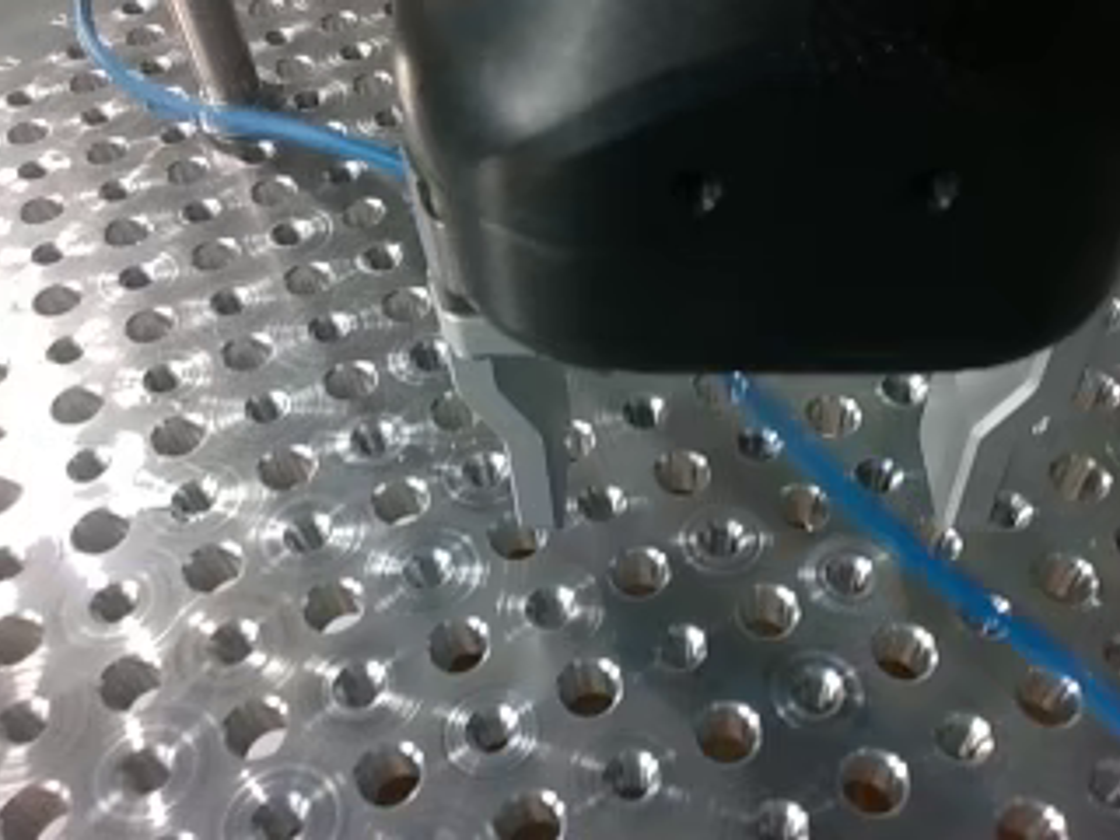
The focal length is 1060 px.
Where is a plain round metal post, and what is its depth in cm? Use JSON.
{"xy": [215, 54], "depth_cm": 21.5}
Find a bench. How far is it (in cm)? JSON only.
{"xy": [183, 666], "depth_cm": 15.1}
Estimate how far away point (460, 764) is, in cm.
14.2
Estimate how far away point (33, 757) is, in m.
0.143
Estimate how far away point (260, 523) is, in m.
0.166
